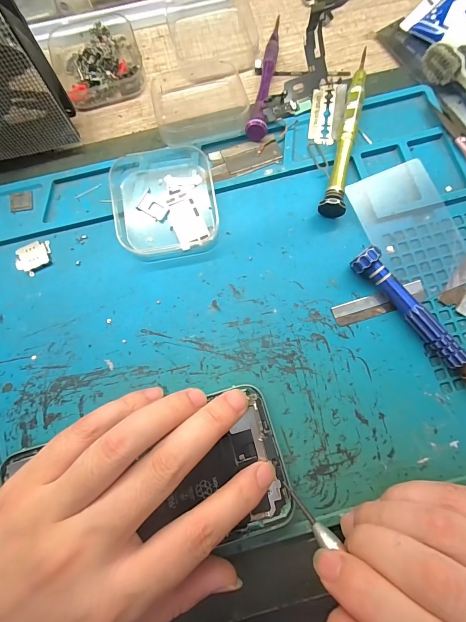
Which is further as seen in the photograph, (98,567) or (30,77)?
(30,77)

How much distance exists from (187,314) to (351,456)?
0.124m

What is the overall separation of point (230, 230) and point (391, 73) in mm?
171

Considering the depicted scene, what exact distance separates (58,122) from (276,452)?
23.8cm

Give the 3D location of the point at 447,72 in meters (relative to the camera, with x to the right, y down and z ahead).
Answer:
(0.142, -0.158, 0.205)

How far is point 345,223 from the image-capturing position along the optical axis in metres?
0.201

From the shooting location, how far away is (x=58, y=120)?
193 mm

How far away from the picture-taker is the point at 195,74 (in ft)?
0.725

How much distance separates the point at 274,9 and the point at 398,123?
0.138 metres

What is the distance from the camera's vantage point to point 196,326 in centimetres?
19.1

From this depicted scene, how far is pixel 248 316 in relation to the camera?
0.625ft

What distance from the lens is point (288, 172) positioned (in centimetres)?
20.7

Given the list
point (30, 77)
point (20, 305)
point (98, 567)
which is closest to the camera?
point (98, 567)

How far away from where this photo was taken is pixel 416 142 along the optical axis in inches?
8.33

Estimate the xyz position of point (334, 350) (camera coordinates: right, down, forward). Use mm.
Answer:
(61, 24, 185)

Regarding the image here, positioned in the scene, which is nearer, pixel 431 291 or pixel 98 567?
pixel 98 567

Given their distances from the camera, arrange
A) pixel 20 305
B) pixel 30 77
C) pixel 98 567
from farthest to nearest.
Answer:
pixel 20 305 > pixel 30 77 > pixel 98 567

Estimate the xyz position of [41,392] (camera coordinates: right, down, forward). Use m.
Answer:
(-0.114, 0.049, 0.184)

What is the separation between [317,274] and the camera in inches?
7.68

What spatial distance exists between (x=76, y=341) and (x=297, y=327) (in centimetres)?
13.5

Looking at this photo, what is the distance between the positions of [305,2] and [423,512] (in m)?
0.344

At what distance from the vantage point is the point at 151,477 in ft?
0.435

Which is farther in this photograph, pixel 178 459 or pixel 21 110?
pixel 21 110
